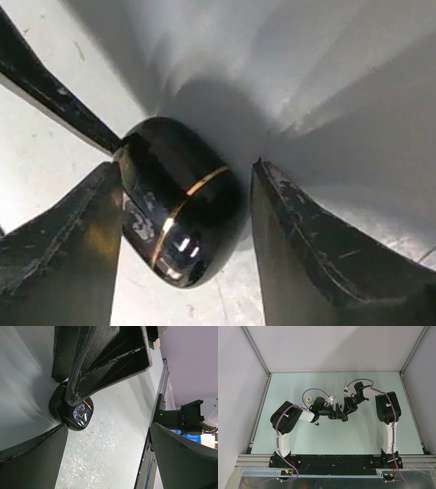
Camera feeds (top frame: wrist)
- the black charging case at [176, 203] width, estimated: 4 centimeters.
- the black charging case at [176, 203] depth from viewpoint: 15 centimeters.
